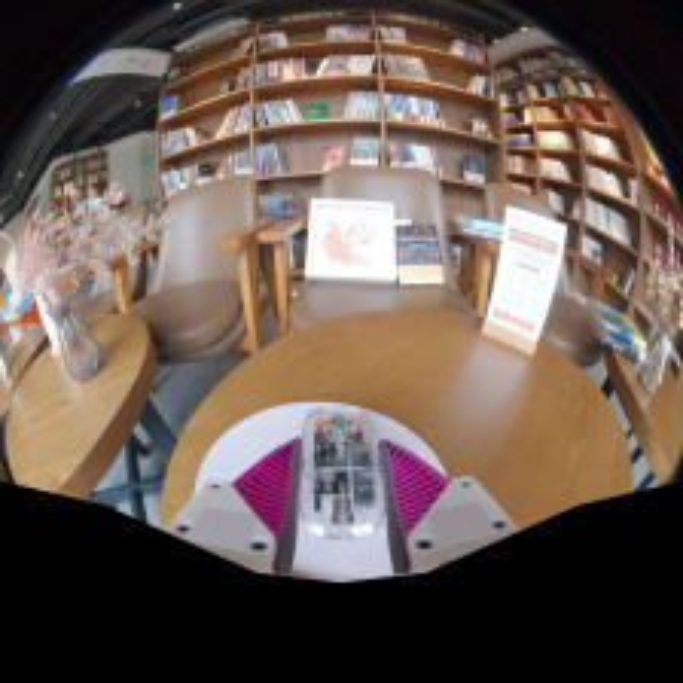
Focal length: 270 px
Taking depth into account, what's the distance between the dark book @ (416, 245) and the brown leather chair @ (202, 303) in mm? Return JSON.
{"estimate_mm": 732}
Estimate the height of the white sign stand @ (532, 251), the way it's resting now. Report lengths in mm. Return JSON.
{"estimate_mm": 211}
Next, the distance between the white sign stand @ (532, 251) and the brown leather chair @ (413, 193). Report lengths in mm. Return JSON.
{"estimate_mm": 685}
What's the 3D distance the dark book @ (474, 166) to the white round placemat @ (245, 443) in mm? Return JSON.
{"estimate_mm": 2148}
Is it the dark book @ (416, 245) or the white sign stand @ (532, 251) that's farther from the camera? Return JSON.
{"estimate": "dark book"}
